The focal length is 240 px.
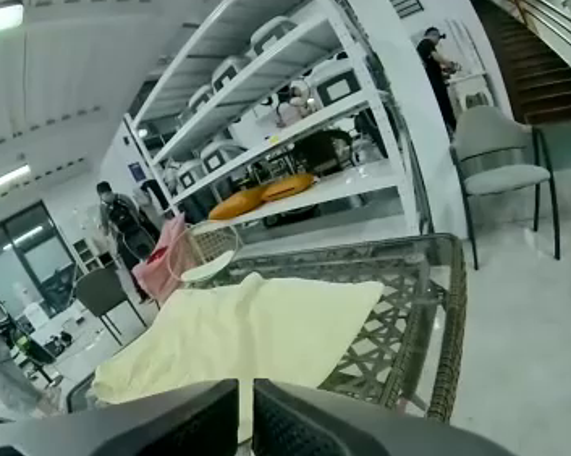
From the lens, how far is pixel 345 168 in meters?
2.16

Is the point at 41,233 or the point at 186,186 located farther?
the point at 41,233

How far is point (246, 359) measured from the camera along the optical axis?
0.961 ft

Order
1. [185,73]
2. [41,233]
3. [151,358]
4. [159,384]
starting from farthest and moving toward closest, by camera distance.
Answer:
[41,233] > [185,73] > [151,358] > [159,384]

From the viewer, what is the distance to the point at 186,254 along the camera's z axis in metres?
2.19

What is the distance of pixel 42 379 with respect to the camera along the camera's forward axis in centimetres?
173.1

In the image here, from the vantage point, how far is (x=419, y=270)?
14.33 inches

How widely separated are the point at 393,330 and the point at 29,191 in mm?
5902

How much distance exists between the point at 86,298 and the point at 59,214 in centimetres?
343.9

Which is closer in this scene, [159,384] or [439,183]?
[159,384]

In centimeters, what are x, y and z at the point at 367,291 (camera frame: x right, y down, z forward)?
(12.0, 8.9, 34.0)

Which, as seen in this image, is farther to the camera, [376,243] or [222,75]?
[222,75]

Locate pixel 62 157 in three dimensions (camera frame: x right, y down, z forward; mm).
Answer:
(-3910, -1434, 3288)

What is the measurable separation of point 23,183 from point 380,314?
574.1 centimetres

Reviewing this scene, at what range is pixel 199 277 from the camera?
56.95 inches

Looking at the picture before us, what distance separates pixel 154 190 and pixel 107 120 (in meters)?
1.97

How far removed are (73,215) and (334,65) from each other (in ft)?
17.16

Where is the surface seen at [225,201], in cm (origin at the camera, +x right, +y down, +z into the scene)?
(-44.1, -20.5, 178.9)

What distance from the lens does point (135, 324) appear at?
2.34m

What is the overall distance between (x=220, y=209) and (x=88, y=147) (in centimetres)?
388.5

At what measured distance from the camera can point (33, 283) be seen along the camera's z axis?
3097 mm

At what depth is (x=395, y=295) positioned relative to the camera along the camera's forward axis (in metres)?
0.34

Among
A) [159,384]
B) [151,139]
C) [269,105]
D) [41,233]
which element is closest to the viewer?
[159,384]
